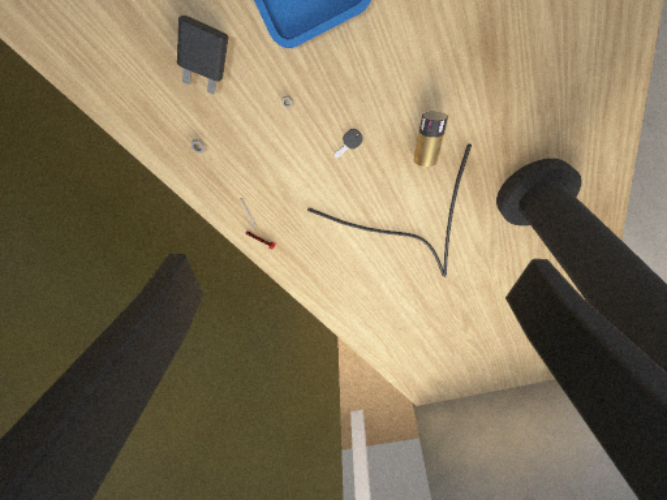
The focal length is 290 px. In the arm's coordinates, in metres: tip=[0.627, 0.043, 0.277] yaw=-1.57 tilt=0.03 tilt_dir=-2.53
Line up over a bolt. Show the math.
Bolt: at (261, 240)
Going straight down, the gripper lands at: (336, 71)
Offset right in the picture ≈ -0.102 m
Offset up in the picture ≈ -0.212 m
Picture right, in the arm's axes = (cos(yaw), sin(yaw)) = (cos(-1.57), sin(-1.57)) = (0.001, -1.000)
Picture up, in the arm's axes = (-sin(yaw), cos(yaw)) = (1.000, 0.001)
Move = offset right × picture right + offset up × picture up = -0.102 × (0.001, -1.000) + (-0.212) × (1.000, 0.001) = (-0.212, 0.102) m
New position = tip + move = (0.627, 0.043) + (-0.212, 0.102) = (0.415, 0.145) m
Length of the move = √((-0.212)² + 0.102²) = 0.235 m
Already lined up (within 0.02 m)? 0.235 ≥ 0.02, so no
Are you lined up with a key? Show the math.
Key: at (349, 141)
Going straight down, the gripper lands at: (336, 71)
Offset right in the picture ≈ 0.016 m
Offset up in the picture ≈ -0.066 m
Picture right, in the arm's axes = (cos(yaw), sin(yaw)) = (cos(-1.57), sin(-1.57)) = (0.001, -1.000)
Picture up, in the arm's axes = (-sin(yaw), cos(yaw)) = (1.000, 0.001)
Move = offset right × picture right + offset up × picture up = 0.016 × (0.001, -1.000) + (-0.066) × (1.000, 0.001) = (-0.066, -0.016) m
New position = tip + move = (0.627, 0.043) + (-0.066, -0.016) = (0.561, 0.027) m
Length of the move = √((-0.066)² + (-0.016)²) = 0.068 m
Lined up (within 0.02 m)? 0.068 ≥ 0.02, so no
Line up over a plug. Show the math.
Plug: at (201, 51)
Going straight down, the gripper lands at: (336, 71)
Offset right in the picture ≈ -0.117 m
Offset up in the picture ≈ 0.017 m
Picture right, in the arm's axes = (cos(yaw), sin(yaw)) = (cos(-1.57), sin(-1.57)) = (0.001, -1.000)
Picture up, in the arm's axes = (-sin(yaw), cos(yaw)) = (1.000, 0.001)
Move = offset right × picture right + offset up × picture up = -0.117 × (0.001, -1.000) + 0.017 × (1.000, 0.001) = (0.017, 0.117) m
New position = tip + move = (0.627, 0.043) + (0.017, 0.117) = (0.644, 0.160) m
Length of the move = √(0.017² + 0.117²) = 0.118 m
Already lined up (within 0.02 m)? 0.118 ≥ 0.02, so no
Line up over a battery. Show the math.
Battery: at (430, 138)
Going straight down, the gripper lands at: (336, 71)
Offset right in the picture ≈ 0.097 m
Offset up in the picture ≈ -0.052 m
Picture right, in the arm's axes = (cos(yaw), sin(yaw)) = (cos(-1.57), sin(-1.57)) = (0.001, -1.000)
Picture up, in the arm's axes = (-sin(yaw), cos(yaw)) = (1.000, 0.001)
Move = offset right × picture right + offset up × picture up = 0.097 × (0.001, -1.000) + (-0.052) × (1.000, 0.001) = (-0.052, -0.097) m
New position = tip + move = (0.627, 0.043) + (-0.052, -0.097) = (0.575, -0.054) m
Length of the move = √((-0.052)² + (-0.097)²) = 0.110 m
Already lined up (within 0.02 m)? 0.110 ≥ 0.02, so no
